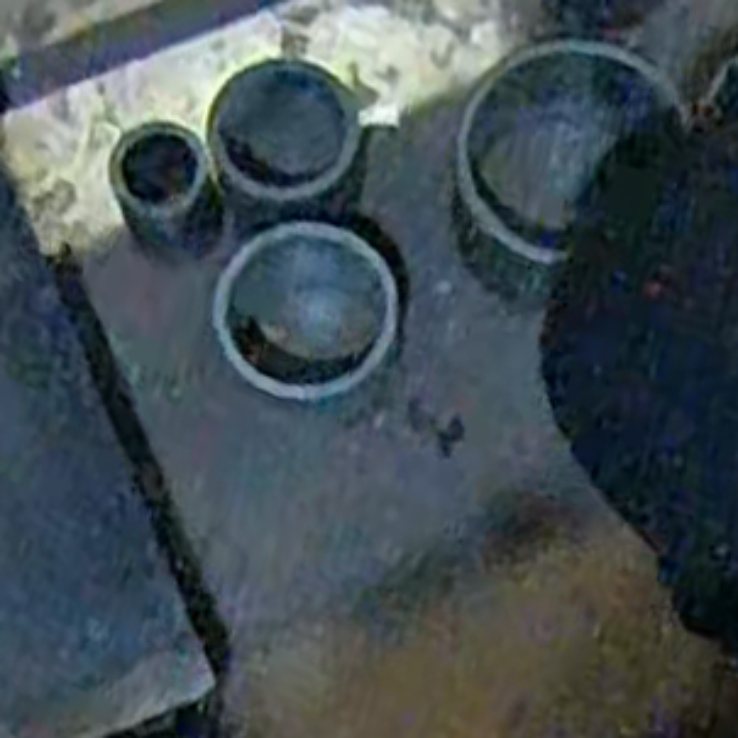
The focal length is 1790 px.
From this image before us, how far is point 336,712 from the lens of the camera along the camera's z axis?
65.9 cm

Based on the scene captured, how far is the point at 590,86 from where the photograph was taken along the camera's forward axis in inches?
26.96

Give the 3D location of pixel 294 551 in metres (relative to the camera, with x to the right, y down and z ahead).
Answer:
(-0.028, 0.069, 0.673)

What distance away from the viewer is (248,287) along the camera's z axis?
68.6 centimetres

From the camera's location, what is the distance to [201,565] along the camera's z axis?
2.199 ft

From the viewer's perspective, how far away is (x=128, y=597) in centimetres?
66.0

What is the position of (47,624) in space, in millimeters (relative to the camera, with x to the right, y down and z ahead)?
(-120, 95, 658)

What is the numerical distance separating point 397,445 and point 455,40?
19.0cm

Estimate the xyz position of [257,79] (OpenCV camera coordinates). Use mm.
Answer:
(-43, -112, 707)

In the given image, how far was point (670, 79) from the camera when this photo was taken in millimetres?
684

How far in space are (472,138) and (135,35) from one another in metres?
0.178

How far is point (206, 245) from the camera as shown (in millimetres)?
692

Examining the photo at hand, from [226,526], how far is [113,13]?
24.9 centimetres

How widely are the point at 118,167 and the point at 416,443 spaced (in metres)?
0.156

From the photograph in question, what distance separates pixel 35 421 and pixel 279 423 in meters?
0.093

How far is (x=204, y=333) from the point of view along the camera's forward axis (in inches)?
27.05

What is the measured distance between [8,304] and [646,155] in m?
0.250

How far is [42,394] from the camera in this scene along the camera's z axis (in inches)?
26.80
